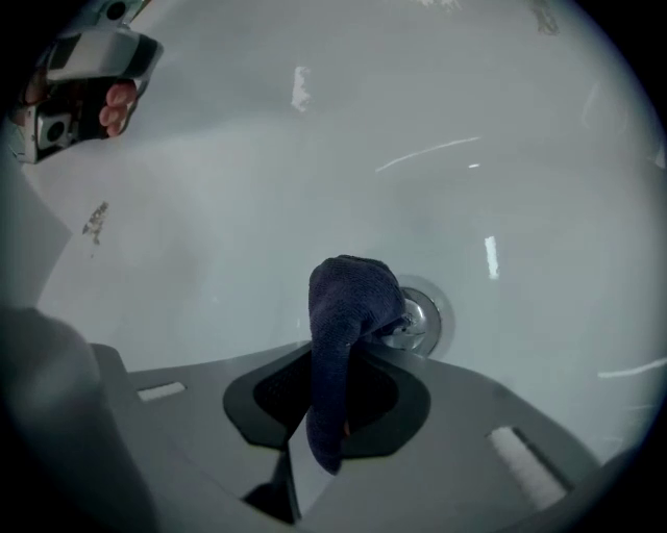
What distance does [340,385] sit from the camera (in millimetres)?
79

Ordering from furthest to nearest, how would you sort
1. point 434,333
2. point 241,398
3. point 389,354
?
1. point 434,333
2. point 389,354
3. point 241,398

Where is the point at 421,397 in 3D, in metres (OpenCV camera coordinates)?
(0.033, 0.048, 0.042)

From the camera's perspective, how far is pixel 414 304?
12.9cm

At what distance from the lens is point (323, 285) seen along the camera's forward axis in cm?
9.5

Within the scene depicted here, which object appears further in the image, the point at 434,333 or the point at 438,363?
the point at 434,333

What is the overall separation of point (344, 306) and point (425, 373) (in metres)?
0.05

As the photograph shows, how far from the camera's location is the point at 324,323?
8.2 centimetres

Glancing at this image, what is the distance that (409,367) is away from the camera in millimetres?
61

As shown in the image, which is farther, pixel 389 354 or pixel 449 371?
pixel 389 354

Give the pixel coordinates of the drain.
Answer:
(419, 314)

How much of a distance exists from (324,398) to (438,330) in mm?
105

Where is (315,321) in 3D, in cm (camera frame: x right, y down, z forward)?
(-0.9, 3.2, 8.6)

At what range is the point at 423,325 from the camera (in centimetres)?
12.1

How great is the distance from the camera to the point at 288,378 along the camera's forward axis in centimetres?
6.7

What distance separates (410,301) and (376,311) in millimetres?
65

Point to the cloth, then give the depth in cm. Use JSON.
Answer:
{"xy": [348, 312], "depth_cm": 8.0}

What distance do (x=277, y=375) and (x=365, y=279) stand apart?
67mm

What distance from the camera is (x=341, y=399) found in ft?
0.26
